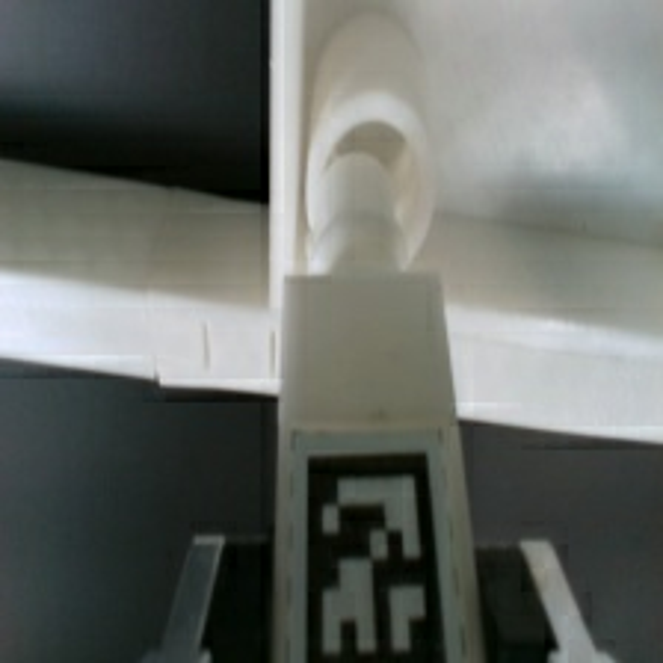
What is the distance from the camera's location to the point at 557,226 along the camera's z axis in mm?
155

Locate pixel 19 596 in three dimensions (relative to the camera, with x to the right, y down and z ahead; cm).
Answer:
(-17.3, 8.3, 25.5)

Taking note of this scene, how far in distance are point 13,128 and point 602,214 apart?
0.19m

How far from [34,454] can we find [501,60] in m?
0.21

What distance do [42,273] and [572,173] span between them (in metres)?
0.16

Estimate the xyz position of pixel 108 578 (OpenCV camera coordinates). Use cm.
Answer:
(-12.0, 7.5, 24.7)

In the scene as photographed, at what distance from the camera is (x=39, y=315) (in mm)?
135

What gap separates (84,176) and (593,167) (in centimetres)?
16.1

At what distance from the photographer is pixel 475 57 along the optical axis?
133 mm

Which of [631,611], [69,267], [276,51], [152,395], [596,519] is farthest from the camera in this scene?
[631,611]

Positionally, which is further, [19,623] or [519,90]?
[19,623]

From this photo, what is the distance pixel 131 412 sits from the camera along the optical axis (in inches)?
7.75

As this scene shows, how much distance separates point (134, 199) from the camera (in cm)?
14.9

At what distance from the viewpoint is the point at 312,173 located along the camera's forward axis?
118 mm

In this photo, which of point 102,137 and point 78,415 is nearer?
point 102,137

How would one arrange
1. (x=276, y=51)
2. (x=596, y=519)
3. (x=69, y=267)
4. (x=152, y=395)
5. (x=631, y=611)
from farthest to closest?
1. (x=631, y=611)
2. (x=596, y=519)
3. (x=152, y=395)
4. (x=69, y=267)
5. (x=276, y=51)

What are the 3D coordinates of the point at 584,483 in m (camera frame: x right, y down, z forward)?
(0.112, 0.040, 0.213)

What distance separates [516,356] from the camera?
0.14 m

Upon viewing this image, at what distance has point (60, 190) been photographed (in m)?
0.15

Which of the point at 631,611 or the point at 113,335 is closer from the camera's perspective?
the point at 113,335

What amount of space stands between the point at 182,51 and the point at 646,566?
0.26m

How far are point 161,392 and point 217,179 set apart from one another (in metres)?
0.07

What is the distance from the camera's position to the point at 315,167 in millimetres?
116
